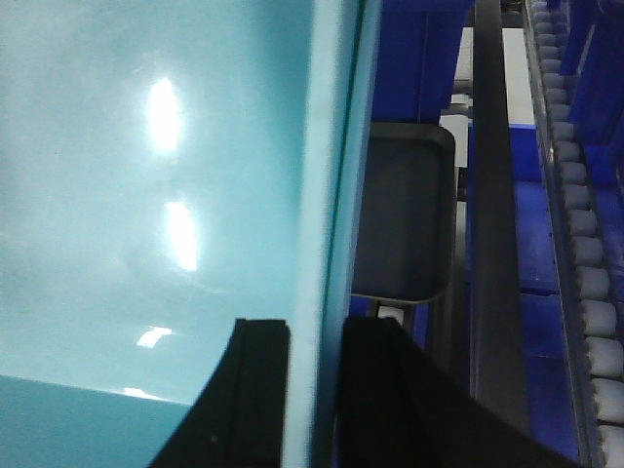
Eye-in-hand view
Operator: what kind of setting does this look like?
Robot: some kind of conveyor or roller rack
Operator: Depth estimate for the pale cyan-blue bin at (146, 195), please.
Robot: 18.6cm
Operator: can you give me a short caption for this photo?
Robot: a shiny pale blue plastic surface fills the left side of a gripper camera's view, with a grey tray-like panel, blue parts and a row of white rollers on the right.
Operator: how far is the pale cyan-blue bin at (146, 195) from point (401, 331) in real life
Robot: 12.3cm
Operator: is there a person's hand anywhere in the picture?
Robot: no, there's no hand in view
